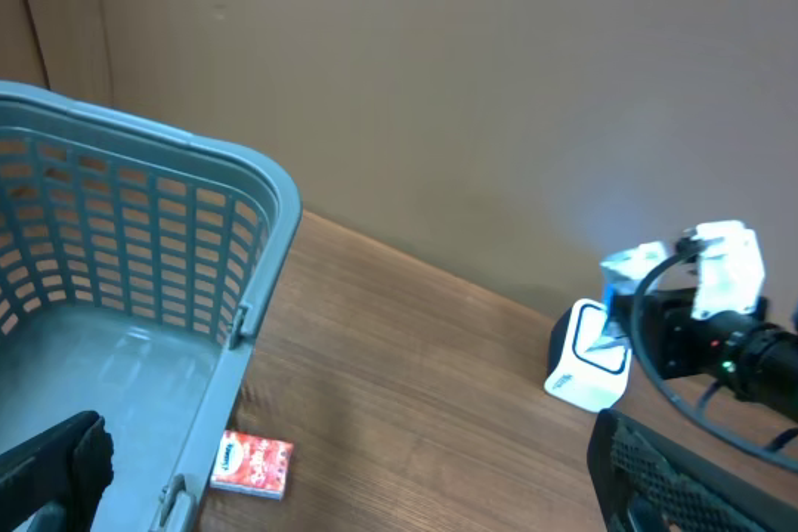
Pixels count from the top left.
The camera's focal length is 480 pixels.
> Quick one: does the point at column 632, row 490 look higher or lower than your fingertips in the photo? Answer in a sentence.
In the photo, the point at column 632, row 490 appears lower than the fingertips.
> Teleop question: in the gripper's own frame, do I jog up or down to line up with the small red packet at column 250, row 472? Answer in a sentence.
In gripper coordinates, the vertical direction toward the small red packet at column 250, row 472 is down.
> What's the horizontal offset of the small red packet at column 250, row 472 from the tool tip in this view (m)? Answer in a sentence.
Measured sideways from the fingers, the position of the small red packet at column 250, row 472 is 0.099 m to the left.
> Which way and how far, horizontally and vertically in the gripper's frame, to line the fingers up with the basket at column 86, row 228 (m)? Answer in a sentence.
The alignment correction needed for the basket at column 86, row 228 in the end effector's frame is 0.251 m to the left and 0.093 m down.
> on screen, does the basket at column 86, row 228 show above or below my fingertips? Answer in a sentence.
In the image, the basket at column 86, row 228 is above the fingertips.
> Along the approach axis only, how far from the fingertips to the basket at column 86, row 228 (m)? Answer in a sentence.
Measured along the approach axis, the fingertips are short of the basket at column 86, row 228 by 0.350 m.
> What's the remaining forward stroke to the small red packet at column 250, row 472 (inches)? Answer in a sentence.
The forward distance from the fingertips along the gripper's pointing direction to the small red packet at column 250, row 472 is 10.3 in.
